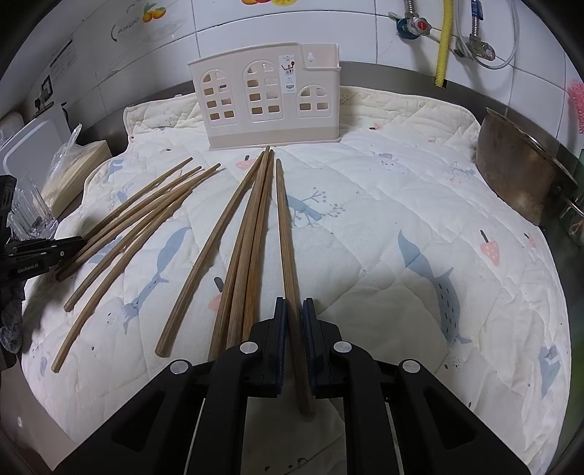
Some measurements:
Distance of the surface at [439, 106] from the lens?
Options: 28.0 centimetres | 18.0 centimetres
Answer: 28.0 centimetres
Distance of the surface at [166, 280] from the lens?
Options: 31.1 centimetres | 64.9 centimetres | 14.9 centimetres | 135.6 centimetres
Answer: 14.9 centimetres
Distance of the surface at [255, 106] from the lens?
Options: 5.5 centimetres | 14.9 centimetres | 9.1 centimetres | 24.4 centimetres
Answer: 24.4 centimetres
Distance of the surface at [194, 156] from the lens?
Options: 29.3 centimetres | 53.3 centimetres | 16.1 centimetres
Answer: 29.3 centimetres
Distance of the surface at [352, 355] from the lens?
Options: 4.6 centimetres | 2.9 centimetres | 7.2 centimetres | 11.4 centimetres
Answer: 7.2 centimetres
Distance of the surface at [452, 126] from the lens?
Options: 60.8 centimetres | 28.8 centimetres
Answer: 28.8 centimetres
